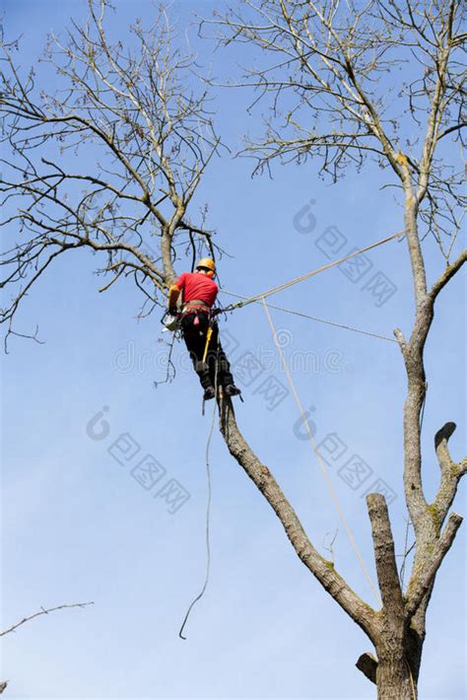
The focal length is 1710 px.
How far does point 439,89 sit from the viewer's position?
15.1 meters

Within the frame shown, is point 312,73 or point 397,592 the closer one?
point 397,592

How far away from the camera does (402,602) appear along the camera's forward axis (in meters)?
10.1

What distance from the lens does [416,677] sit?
33.3 ft

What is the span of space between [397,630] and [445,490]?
1716 mm

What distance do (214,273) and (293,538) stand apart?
375 centimetres

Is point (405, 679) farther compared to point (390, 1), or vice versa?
point (390, 1)

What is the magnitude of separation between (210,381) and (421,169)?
3.36 metres

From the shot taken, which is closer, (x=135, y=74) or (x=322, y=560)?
(x=322, y=560)

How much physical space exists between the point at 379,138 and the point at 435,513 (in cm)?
494

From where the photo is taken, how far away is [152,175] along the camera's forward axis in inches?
621

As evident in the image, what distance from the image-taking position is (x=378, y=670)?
1023cm

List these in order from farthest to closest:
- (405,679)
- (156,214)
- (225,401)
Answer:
(156,214), (225,401), (405,679)

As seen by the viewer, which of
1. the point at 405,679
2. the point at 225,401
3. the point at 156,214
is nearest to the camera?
the point at 405,679

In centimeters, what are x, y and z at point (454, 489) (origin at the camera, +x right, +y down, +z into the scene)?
(150, 95, 1161)

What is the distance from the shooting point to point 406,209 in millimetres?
14211

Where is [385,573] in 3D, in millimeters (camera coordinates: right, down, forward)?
(895, 1312, 10062)

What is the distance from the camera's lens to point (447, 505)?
11453 millimetres

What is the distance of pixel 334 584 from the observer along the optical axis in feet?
35.1

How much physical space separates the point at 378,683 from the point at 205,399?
304 centimetres

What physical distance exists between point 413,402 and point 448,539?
1.82m

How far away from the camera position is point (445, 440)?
12.4 m

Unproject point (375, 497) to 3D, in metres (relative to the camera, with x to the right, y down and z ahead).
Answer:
(0.85, 0.88, 10.27)
